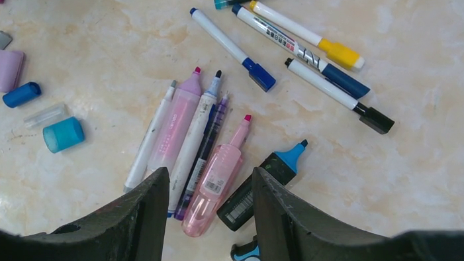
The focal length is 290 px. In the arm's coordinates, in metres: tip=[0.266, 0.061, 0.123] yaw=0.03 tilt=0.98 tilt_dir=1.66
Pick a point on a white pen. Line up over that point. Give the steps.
White pen: at (147, 144)
Spot straight below the gripper: (223, 171)
Offset right in the picture ~ -0.069 m
Offset up in the picture ~ 0.024 m
Picture right, in the arm's axes = (cos(yaw), sin(yaw)) = (cos(0.03), sin(0.03)) = (1.000, 0.030)
Picture up, in the arm's axes = (-sin(yaw), cos(yaw)) = (-0.030, 1.000)
Move = offset right * picture right + offset up * picture up = -0.069 * (1.000, 0.030) + 0.024 * (-0.030, 1.000) = (-0.070, 0.022) m
New position = tip + move = (0.266, 0.061) + (-0.070, 0.022) = (0.196, 0.083) m
Distance to move = sqrt((-0.070)**2 + 0.022**2) = 0.073 m
Lined up before moving (within 0.02 m)? 0.073 >= 0.02, so no
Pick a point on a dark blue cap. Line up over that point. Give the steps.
Dark blue cap: at (266, 81)
Spot straight below the gripper: (223, 171)
Offset right in the picture ~ 0.037 m
Offset up in the picture ~ 0.078 m
Picture right, in the arm's axes = (cos(yaw), sin(yaw)) = (cos(0.03), sin(0.03)) = (1.000, 0.030)
Picture up, in the arm's axes = (-sin(yaw), cos(yaw)) = (-0.030, 1.000)
Move = offset right * picture right + offset up * picture up = 0.037 * (1.000, 0.030) + 0.078 * (-0.030, 1.000) = (0.035, 0.079) m
New position = tip + move = (0.266, 0.061) + (0.035, 0.079) = (0.301, 0.140) m
Distance to move = sqrt(0.035**2 + 0.079**2) = 0.086 m
Lined up before moving (within 0.02 m)? 0.086 >= 0.02, so no
